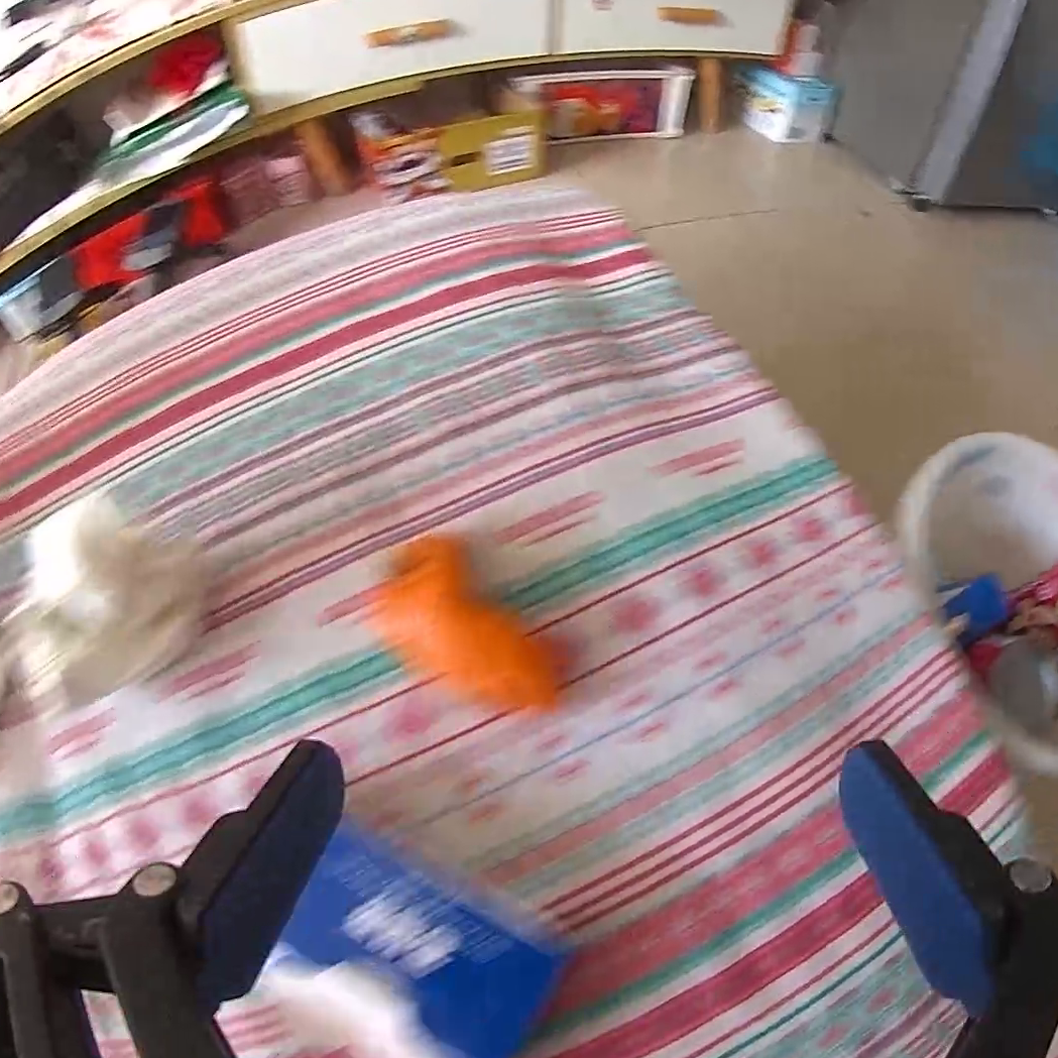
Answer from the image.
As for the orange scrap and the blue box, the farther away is the orange scrap.
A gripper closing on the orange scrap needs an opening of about 0.04 m.
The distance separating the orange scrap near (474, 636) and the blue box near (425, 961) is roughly 0.10 m.
